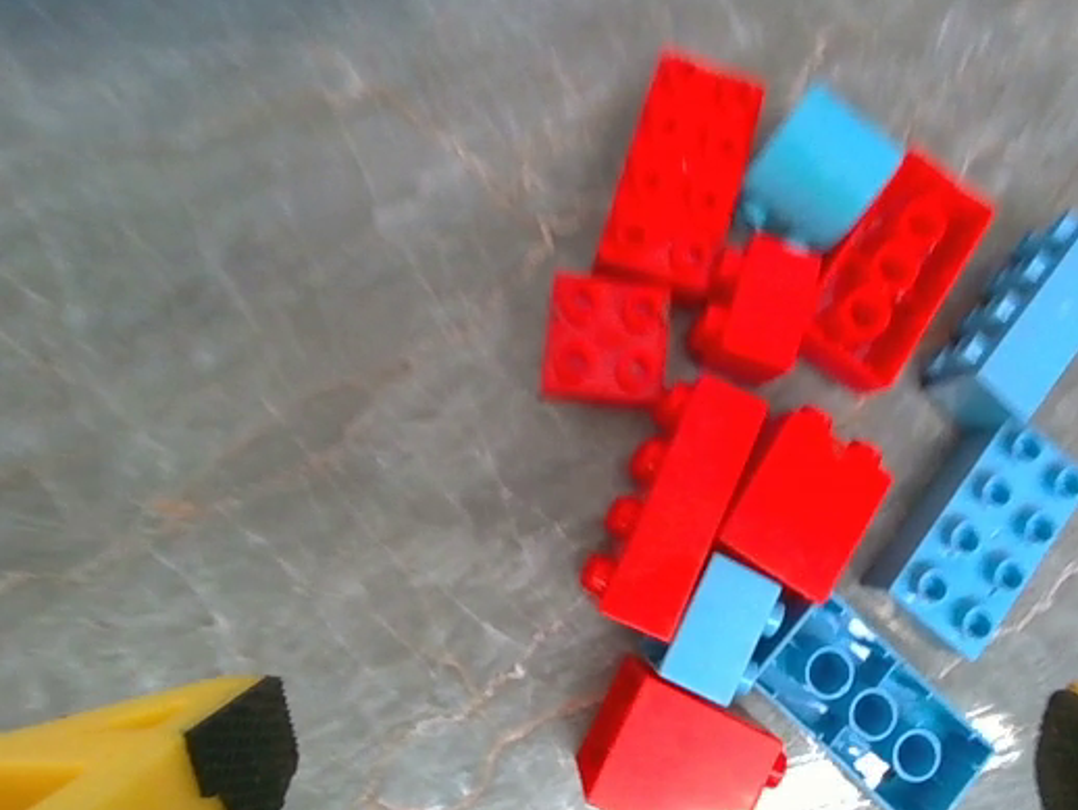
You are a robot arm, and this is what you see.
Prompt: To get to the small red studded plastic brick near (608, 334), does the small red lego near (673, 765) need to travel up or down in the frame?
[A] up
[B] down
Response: [A]

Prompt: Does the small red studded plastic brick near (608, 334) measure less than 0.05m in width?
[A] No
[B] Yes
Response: [B]

